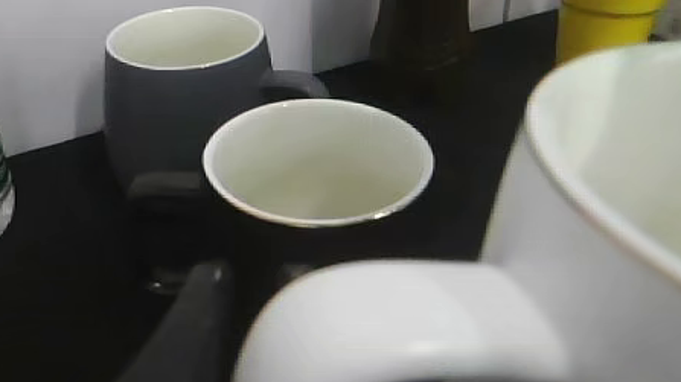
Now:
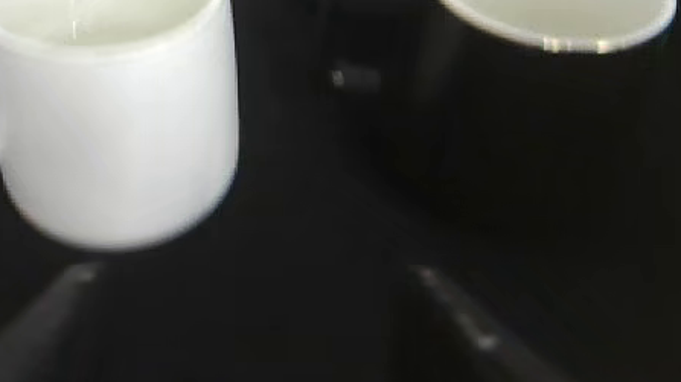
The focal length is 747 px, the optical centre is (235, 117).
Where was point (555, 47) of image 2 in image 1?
[330, 224]
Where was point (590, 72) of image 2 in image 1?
[369, 240]
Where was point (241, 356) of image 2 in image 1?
out of view
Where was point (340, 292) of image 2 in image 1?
out of view
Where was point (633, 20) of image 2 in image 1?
[403, 182]
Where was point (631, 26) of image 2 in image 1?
[402, 188]
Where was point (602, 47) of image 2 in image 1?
[372, 216]
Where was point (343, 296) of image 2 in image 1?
out of view
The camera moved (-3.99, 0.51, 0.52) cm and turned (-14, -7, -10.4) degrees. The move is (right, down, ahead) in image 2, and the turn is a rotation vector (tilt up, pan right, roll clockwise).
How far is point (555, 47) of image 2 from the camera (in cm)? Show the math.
Same point in image 1: (330, 224)
Lens distortion: small
With the camera's turn undone = (330, 224) rotated by (14, 7, 10.4) degrees = (419, 66)
Disparity in x = 419 - 555 = -136 px
Pixels from centre = 419 - 235 = 184 px
Depth = (focal length · move right - pixels from centre · move ahead) / disparity = (747 · (-3.99) - 184 · 0.52) / (-136) = (-2980.53 - 95.68) / (-136) = -3076.21 / (-136) = 22.6 cm
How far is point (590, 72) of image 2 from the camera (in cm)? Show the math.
Same point in image 1: (369, 240)
Lens distortion: small
With the camera's turn undone = (369, 240) rotated by (14, 7, 10.4) degrees = (455, 89)
Disparity in x = 455 - 590 = -135 px
Pixels from centre = 455 - 235 = 220 px
Depth = (focal length · move right - pixels from centre · move ahead) / disparity = (747 · (-3.99) - 220 · 0.52) / (-135) = (-2980.53 - 114.4) / (-135) = -3094.93 / (-135) = 22.9 cm
